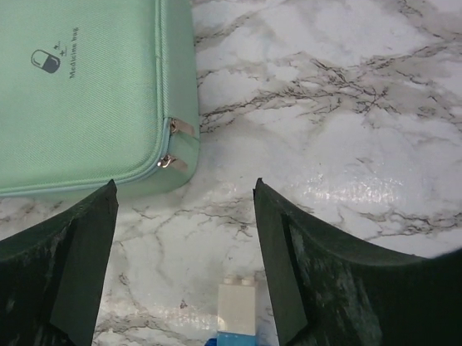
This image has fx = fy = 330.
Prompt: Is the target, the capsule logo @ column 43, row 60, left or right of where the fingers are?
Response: left

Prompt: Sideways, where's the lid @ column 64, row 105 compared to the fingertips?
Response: left 11.4 cm

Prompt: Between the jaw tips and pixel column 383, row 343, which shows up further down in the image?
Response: pixel column 383, row 343

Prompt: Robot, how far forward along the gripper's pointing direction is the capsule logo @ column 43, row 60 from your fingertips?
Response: 18.7 cm

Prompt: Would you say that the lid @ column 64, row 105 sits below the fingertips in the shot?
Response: no

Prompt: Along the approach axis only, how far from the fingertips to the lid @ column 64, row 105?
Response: 13.8 cm

